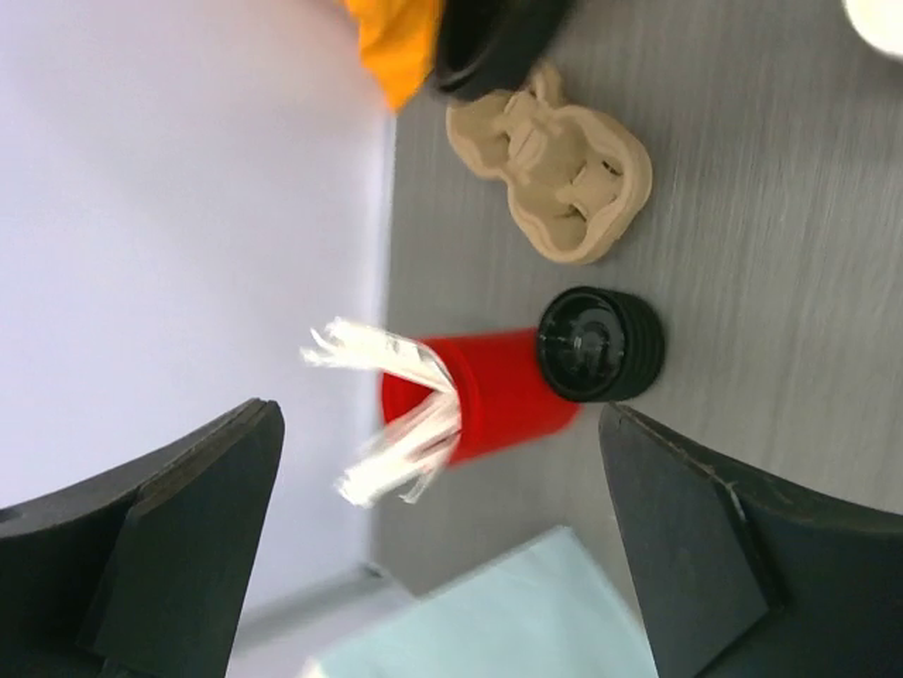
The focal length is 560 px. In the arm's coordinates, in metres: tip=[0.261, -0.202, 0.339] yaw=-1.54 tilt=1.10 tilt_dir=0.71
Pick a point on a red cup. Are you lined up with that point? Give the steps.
Red cup: pixel (510, 406)
Spot straight below the gripper: (830, 335)
Error right in the picture ≈ -0.185 m
Error up in the picture ≈ -0.063 m
Picture right, in the arm's axes = (cos(yaw), sin(yaw)) = (cos(-1.54), sin(-1.54)) = (0.031, -1.000)
Picture up, in the arm's axes = (-sin(yaw), cos(yaw)) = (1.000, 0.031)
Move = error right × picture right + error up × picture up = -0.185 × (0.031, -1.000) + (-0.063) × (1.000, 0.031) = (-0.069, 0.183) m
Target = tip + move = (0.261, -0.202) + (-0.069, 0.183) = (0.192, -0.019) m
Distance to move = √((-0.069)² + 0.183²) = 0.196 m
Lined up (within 0.02 m)? 0.196 ≥ 0.02, so no
